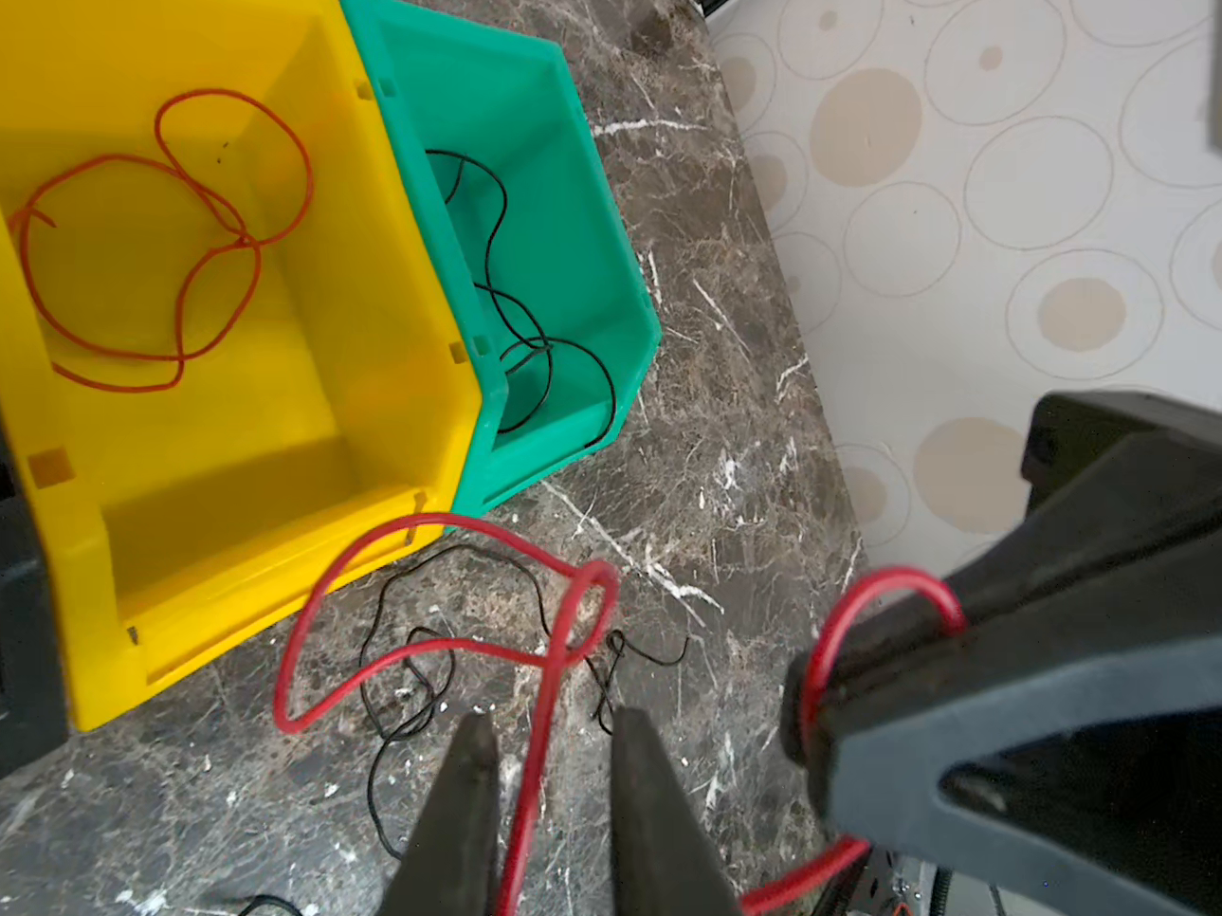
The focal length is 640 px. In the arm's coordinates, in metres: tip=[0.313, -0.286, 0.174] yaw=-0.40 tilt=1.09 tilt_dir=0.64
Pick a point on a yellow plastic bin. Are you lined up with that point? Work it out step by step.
Yellow plastic bin: at (203, 491)
Going straight down, the gripper lands at: (184, 720)
Offset right in the image: about -0.009 m, after correcting for the viewing angle (in raw pixels, the point is right of the landing spot)
Offset up in the image: about 0.066 m
Image right, in the arm's axes = (cos(yaw), sin(yaw)) = (cos(-0.40), sin(-0.40)) = (0.921, -0.389)
Image up, in the arm's axes = (-sin(yaw), cos(yaw)) = (0.389, 0.921)
Move = offset right * image right + offset up * image up = -0.009 * (0.921, -0.389) + 0.066 * (0.389, 0.921) = (0.017, 0.064) m
Goal = tip + move = (0.313, -0.286) + (0.017, 0.064) = (0.330, -0.222) m
Length of the move = sqrt(0.017^2 + 0.064^2) = 0.066 m
Lined up (within 0.02 m)? 0.066 >= 0.02, so no
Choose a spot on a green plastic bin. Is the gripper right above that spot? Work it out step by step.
Green plastic bin: at (475, 88)
Going straight down, the gripper lands at: (184, 720)
Offset right in the image: about 0.054 m
Offset up in the image: about 0.242 m
Image right, in the arm's axes = (cos(yaw), sin(yaw)) = (cos(-0.40), sin(-0.40)) = (0.921, -0.389)
Image up, in the arm's axes = (-sin(yaw), cos(yaw)) = (0.389, 0.921)
Move = offset right * image right + offset up * image up = 0.054 * (0.921, -0.389) + 0.242 * (0.389, 0.921) = (0.144, 0.202) m
Goal = tip + move = (0.313, -0.286) + (0.144, 0.202) = (0.457, -0.084) m
Length of the move = sqrt(0.144^2 + 0.202^2) = 0.248 m
Lined up (within 0.02 m)? 0.248 >= 0.02, so no
